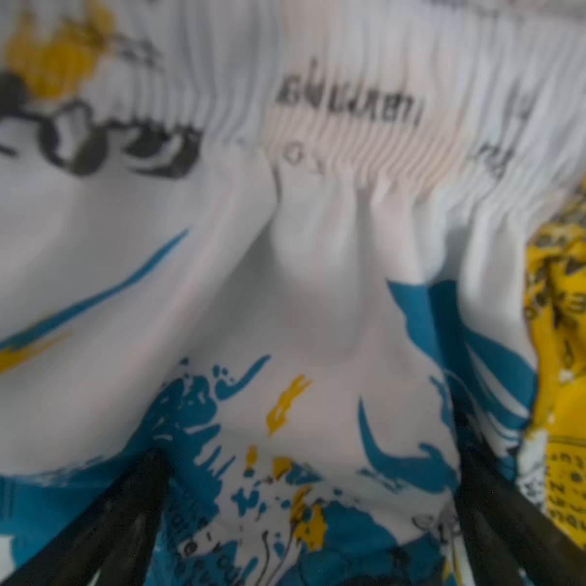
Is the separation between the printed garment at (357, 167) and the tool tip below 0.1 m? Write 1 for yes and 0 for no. 1
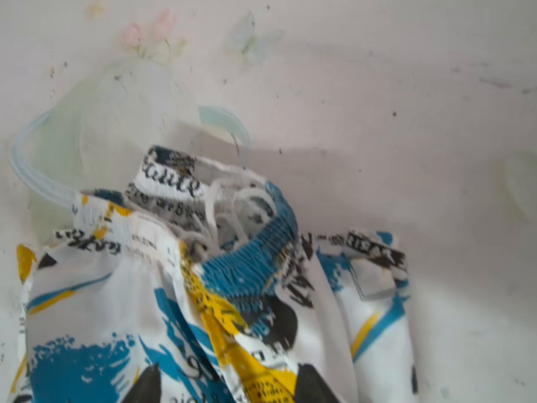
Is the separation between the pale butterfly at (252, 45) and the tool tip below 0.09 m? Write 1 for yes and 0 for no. 0
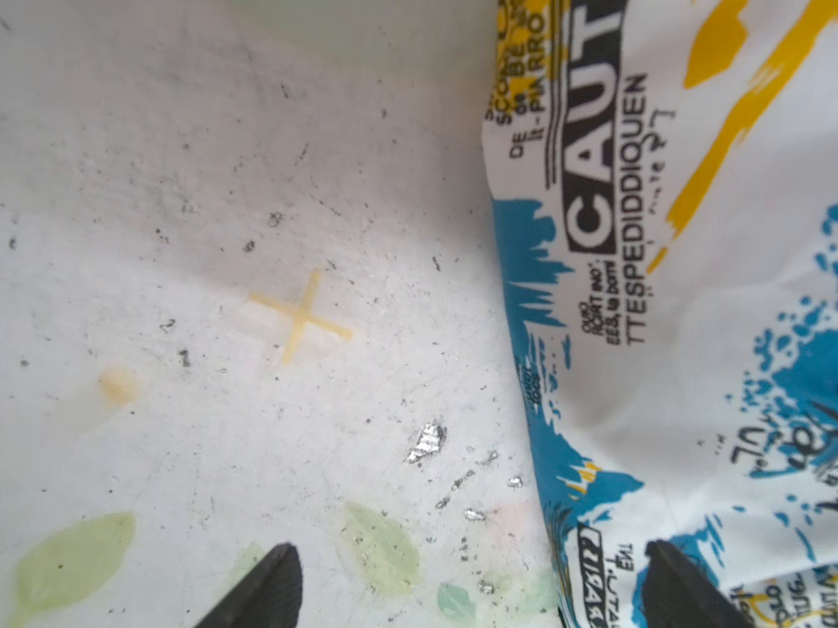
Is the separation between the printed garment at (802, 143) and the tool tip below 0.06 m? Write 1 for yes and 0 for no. 0
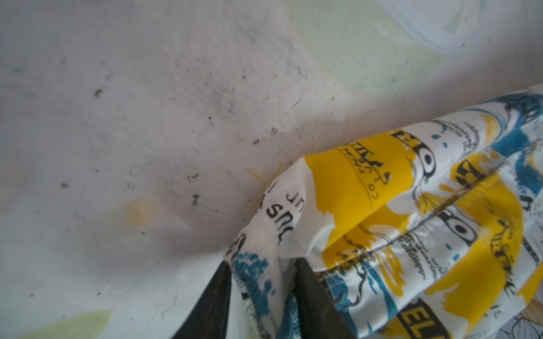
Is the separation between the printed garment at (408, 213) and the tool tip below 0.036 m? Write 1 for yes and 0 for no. 0
